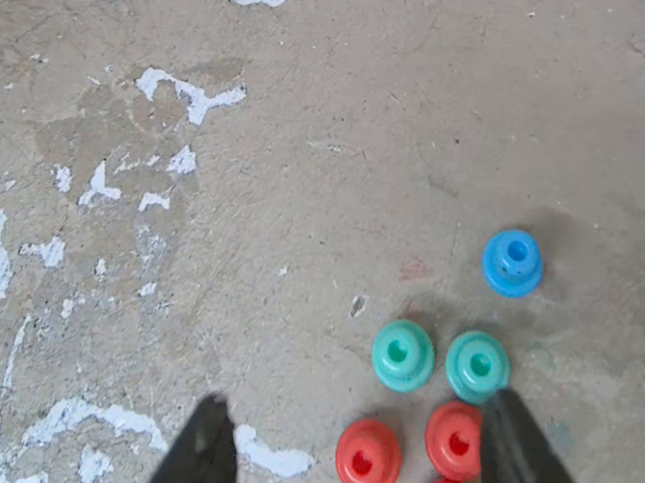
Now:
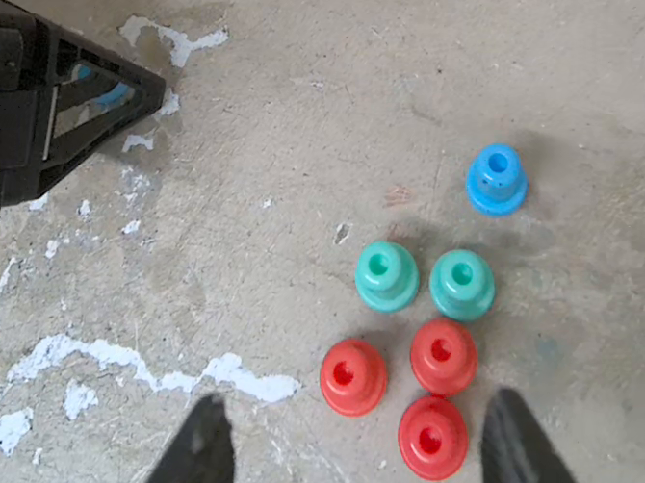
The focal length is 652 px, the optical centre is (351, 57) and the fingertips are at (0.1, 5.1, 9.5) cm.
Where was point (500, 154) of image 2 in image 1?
[519, 241]
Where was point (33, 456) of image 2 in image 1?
out of view
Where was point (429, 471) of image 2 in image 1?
out of view
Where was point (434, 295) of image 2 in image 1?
[450, 377]
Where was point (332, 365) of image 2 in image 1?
[350, 451]
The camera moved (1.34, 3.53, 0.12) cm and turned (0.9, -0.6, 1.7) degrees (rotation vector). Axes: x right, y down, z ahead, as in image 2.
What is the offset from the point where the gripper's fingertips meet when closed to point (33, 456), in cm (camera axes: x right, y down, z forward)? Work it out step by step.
Same point in image 1: out of view, so can't triangulate
Depth ≈ 27.0 cm
Right of the camera ≈ -13.2 cm
Down from the camera ≈ 15.4 cm
From the fingertips = (right, down, depth) − fingertips = (-13.2, 15.4, 27.0) − (0.1, 5.1, 9.5) = (-13.3, 10.3, 17.5) cm
Between the fingers? no
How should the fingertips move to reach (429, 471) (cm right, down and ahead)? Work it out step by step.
Same point in image 1: out of view, so can't triangulate
Depth ≈ 22.7 cm
Right of the camera ≈ 2.7 cm
Down from the camera ≈ 13.5 cm
From the fingertips = (right, down, depth) − fingertips = (2.7, 13.5, 22.7) − (0.1, 5.1, 9.5) = (2.6, 8.4, 13.2) cm
Between the fingers? no
